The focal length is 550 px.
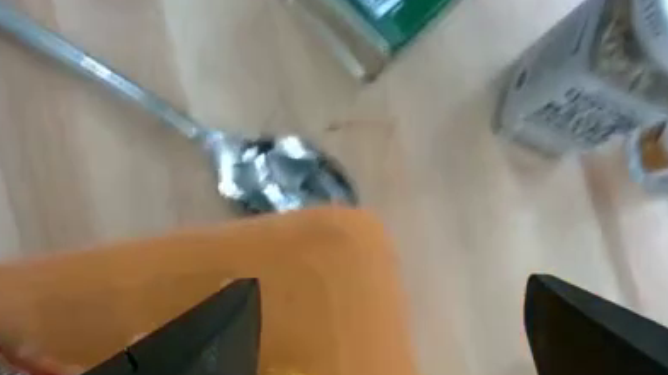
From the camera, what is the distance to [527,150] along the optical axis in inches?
10.49

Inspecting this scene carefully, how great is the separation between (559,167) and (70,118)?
22.1 centimetres

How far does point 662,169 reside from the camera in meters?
0.258

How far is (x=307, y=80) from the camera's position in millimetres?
252

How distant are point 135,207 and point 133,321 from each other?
4.5 cm

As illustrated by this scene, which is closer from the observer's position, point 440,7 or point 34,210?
point 34,210

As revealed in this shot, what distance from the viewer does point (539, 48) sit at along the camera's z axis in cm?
24.1

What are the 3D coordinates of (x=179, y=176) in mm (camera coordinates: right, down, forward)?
(-63, -4, 232)

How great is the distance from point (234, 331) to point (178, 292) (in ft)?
0.477

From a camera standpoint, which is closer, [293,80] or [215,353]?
[215,353]

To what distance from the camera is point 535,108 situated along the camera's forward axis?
0.231 m

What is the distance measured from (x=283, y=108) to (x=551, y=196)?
5.25 inches

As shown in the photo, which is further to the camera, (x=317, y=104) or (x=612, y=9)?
(x=317, y=104)

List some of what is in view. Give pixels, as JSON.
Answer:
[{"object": "orange bin", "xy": [239, 268]}]

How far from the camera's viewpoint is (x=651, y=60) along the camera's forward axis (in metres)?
0.177

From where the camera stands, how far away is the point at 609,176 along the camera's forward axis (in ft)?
0.893

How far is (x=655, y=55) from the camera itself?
0.570ft

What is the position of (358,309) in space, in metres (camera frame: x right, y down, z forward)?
(0.011, 0.052, 0.234)
